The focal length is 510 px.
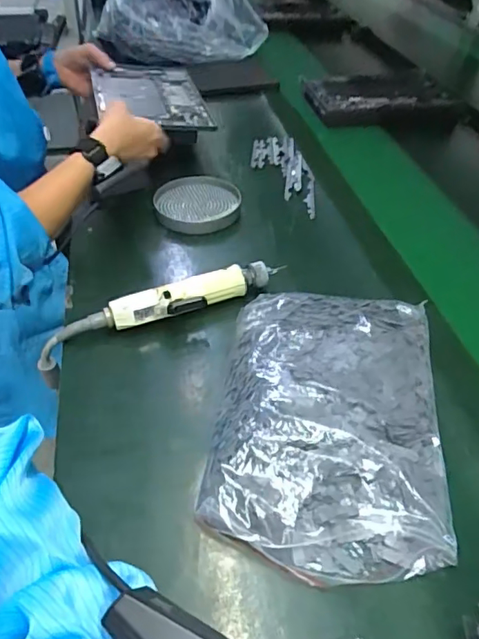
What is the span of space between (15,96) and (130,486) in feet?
1.770

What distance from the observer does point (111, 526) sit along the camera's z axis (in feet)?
1.213

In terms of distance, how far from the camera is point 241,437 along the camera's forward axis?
40.0 cm

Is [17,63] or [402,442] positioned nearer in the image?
[402,442]

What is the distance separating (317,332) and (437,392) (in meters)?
0.121

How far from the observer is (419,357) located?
47.6 cm

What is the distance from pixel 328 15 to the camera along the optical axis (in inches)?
53.70

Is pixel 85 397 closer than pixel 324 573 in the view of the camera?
No

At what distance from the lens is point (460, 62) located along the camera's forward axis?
1.608 meters

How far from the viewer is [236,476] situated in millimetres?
379

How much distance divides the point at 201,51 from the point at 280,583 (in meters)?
1.050

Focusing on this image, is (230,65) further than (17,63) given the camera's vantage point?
Yes

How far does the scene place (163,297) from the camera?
508 millimetres

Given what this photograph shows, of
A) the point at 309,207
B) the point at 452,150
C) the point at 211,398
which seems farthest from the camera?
the point at 452,150

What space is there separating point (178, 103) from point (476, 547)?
696 millimetres

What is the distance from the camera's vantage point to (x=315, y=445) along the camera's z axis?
0.396 meters

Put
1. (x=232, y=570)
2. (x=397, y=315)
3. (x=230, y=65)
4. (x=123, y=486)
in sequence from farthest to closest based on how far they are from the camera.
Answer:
(x=230, y=65) > (x=397, y=315) > (x=123, y=486) > (x=232, y=570)

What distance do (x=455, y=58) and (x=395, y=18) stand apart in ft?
2.184

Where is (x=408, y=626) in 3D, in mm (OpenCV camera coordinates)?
(108, 197, 329)

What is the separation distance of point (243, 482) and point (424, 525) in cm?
13.1

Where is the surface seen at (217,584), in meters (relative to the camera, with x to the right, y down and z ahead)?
(-0.016, 0.181, 0.343)

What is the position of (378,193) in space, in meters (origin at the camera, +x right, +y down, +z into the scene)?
(0.219, -0.199, 0.824)

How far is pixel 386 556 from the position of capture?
35.9 centimetres
